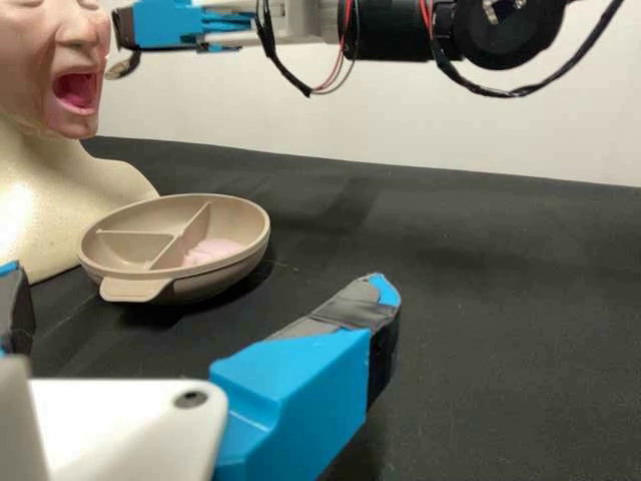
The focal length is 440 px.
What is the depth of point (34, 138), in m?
0.465
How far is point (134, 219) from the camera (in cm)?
40.9
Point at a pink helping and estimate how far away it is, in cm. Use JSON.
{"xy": [212, 251], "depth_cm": 40.6}
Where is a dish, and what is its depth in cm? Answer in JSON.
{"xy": [176, 241], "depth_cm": 36.9}
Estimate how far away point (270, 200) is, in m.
0.542
